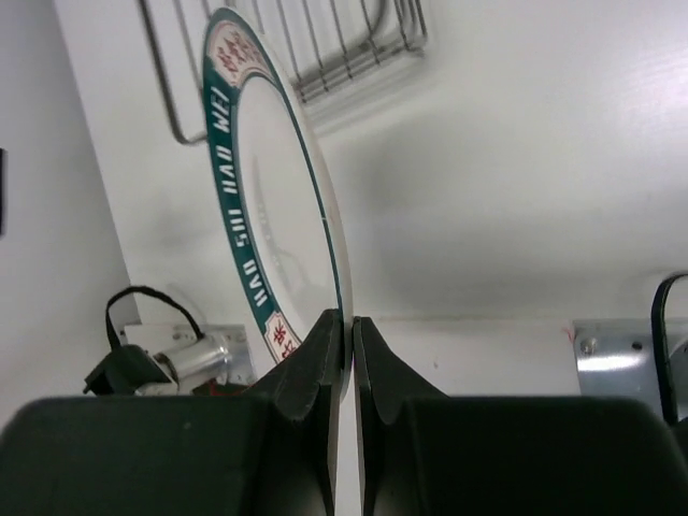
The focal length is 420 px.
How far back from the lens is the surface at (x=134, y=371) in cm?
Estimated at 52.6 cm.
What's the camera depth reading for the surface at (x=125, y=335) in cm?
The surface at (x=125, y=335) sits about 85.0 cm away.
depth from camera for the surface at (x=204, y=167)
Measure in cm.
Estimated at 56.1 cm.
